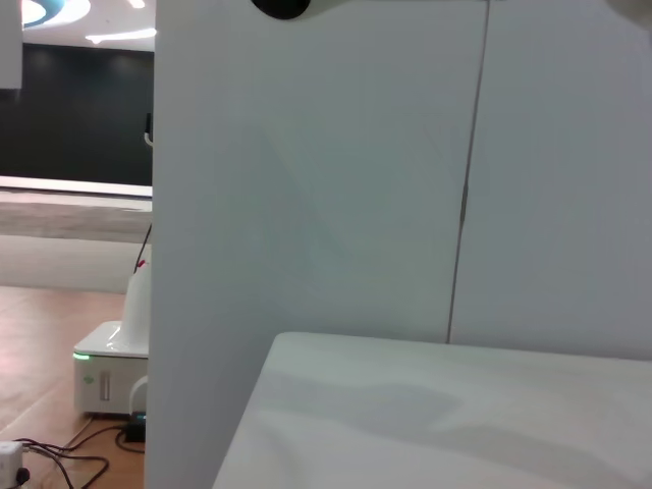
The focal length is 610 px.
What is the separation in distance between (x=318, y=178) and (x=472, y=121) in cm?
19.6

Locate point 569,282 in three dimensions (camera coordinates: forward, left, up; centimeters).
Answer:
(77.8, -29.7, -4.6)

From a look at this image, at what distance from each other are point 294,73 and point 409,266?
0.892ft

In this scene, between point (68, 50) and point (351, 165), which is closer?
point (351, 165)

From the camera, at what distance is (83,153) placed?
519.2cm

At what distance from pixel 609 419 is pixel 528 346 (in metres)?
0.204

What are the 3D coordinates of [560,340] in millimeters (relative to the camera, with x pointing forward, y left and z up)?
(792, -290, -121)

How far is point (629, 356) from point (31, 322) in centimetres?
283.4

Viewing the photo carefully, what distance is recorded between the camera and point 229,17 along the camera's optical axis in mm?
717

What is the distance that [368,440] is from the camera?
0.491 meters

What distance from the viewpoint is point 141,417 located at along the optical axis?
2092 millimetres

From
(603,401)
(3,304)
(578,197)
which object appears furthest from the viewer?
(3,304)

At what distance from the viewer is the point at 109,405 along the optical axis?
6.843 ft

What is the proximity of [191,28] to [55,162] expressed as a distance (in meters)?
5.003

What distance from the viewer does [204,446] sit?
826 millimetres

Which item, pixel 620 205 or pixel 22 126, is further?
pixel 22 126

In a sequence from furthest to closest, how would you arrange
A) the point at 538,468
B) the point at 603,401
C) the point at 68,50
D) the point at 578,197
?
1. the point at 68,50
2. the point at 578,197
3. the point at 603,401
4. the point at 538,468

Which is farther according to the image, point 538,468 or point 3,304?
point 3,304

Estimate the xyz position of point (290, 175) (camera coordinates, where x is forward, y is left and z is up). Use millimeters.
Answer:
(752, 51, 86)

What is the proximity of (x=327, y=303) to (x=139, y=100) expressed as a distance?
478.9 centimetres

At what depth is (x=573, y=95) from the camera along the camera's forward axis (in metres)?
0.735

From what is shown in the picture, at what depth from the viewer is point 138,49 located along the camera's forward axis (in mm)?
5047

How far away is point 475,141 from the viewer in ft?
2.438
